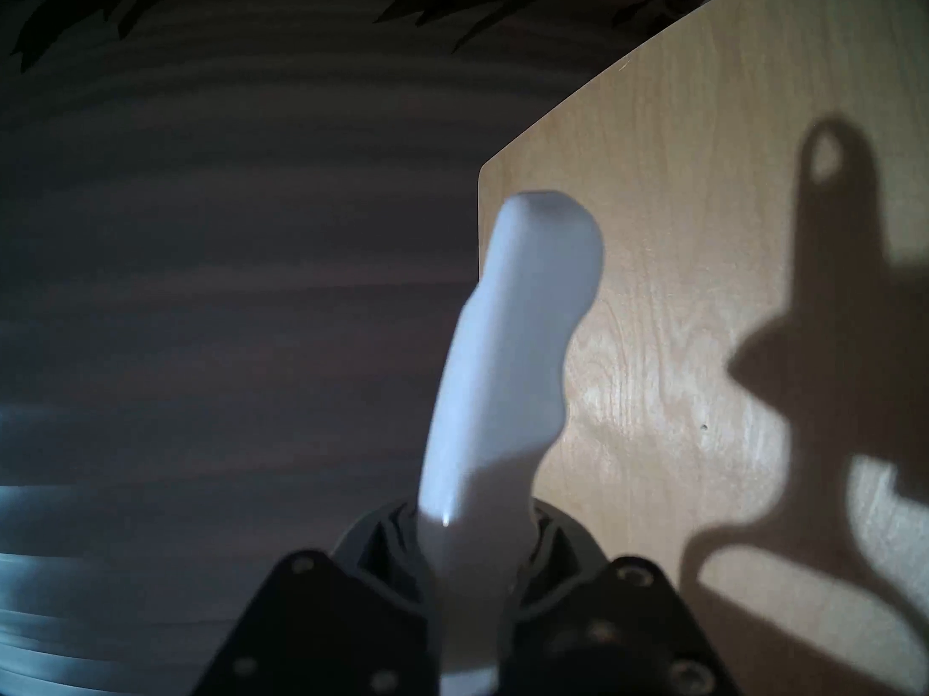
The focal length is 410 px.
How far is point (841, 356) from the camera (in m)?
0.099
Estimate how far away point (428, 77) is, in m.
0.849
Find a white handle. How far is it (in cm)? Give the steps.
Position in the image: (500, 407)
Edges: (429, 436), (539, 463)
Apparent size = √((539 − 429)² + (463 − 436)²) = 113 px
Real size ≈ 2.4 cm
Distance = focal length × real size ÷ apparent size = 410 × 2.4 ÷ 113 = 8.7 cm
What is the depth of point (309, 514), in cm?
109.5
